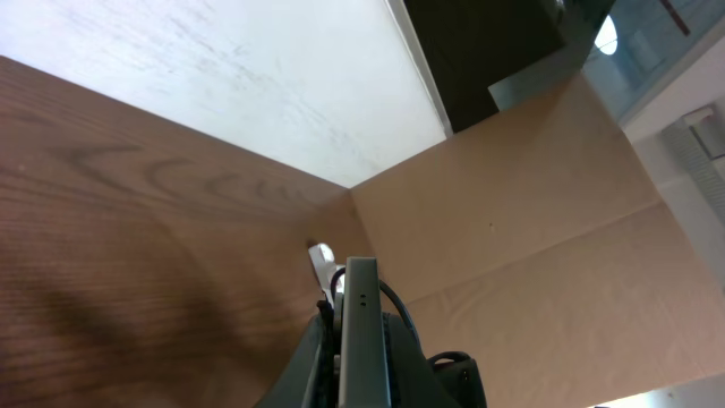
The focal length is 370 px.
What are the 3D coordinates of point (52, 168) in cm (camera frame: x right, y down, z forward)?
(-30.7, -3.6, 35.8)

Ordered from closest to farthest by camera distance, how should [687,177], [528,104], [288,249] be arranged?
[288,249], [528,104], [687,177]

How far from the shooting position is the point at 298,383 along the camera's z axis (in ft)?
0.203

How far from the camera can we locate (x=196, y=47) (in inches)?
17.53

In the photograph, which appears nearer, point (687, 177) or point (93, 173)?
point (93, 173)

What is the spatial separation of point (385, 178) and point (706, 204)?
125.33 inches

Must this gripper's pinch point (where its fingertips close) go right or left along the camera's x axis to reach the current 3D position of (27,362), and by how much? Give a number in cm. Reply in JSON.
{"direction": "left", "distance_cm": 25.5}

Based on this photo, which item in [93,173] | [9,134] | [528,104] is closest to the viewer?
[9,134]

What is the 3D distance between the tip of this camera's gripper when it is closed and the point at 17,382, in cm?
32.0

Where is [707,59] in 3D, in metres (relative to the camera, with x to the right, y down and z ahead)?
(2.018, -0.857, 2.155)

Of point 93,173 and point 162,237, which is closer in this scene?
point 93,173

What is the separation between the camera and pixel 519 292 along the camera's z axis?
40.33 inches

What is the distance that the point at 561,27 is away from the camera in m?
0.993

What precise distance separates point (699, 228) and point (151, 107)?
151.87 inches

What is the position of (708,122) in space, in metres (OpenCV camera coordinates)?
(2.636, -0.628, 2.801)

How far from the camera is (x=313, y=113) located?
696 mm

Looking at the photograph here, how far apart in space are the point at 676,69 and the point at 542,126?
79.46 inches

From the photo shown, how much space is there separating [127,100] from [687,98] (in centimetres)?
339.8

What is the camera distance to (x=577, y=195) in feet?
3.261

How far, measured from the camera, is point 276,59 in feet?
1.710

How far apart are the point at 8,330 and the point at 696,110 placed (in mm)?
3901

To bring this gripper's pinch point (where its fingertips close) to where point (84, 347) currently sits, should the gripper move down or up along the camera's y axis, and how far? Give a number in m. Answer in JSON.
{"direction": "down", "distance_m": 0.090}

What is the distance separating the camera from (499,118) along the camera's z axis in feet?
3.592

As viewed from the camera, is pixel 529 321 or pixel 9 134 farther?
pixel 529 321

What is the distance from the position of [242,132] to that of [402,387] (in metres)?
0.660

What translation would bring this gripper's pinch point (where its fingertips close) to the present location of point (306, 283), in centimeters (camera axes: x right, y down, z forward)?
(-11.3, 12.0, 61.9)

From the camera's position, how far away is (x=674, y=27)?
2.703 meters
